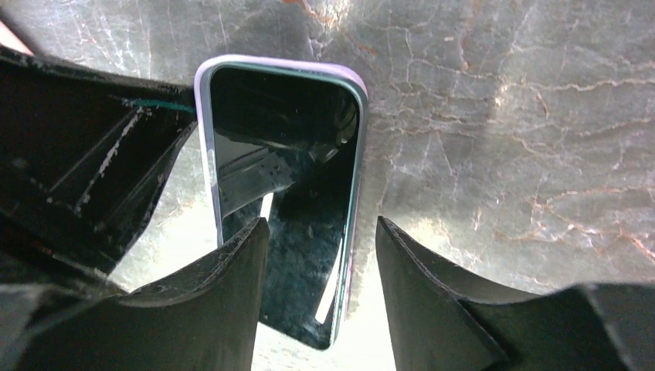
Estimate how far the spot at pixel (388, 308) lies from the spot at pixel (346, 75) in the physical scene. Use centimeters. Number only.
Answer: 8.9
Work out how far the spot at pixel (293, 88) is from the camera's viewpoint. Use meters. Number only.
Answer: 0.133
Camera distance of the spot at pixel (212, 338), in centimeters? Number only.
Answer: 7.5
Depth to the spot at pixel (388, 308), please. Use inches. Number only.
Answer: 4.8
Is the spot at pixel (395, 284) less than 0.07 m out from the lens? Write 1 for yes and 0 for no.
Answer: 0
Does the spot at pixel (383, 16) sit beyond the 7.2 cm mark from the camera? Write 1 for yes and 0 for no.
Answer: 1
